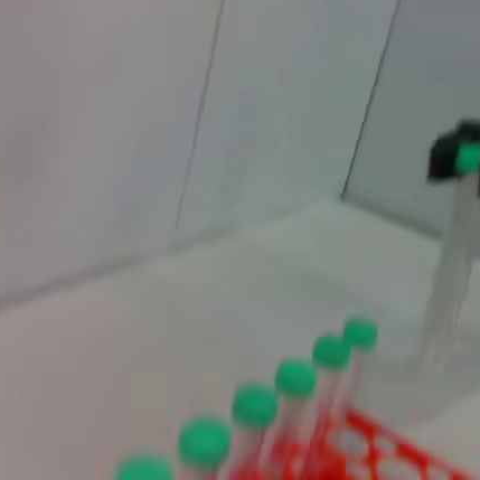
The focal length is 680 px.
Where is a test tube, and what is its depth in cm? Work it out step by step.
Location: (205, 435)
Endpoints: (178, 448), (229, 448)
Size in pixels = 229 − 178 = 51 px
Physical size ≈ 2.3 cm
Depth = focal length × physical size / size in pixels = 680 × 2.3 / 51 = 30.7 cm
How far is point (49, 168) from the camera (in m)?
0.509
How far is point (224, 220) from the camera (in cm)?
75.3
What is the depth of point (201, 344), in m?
0.569
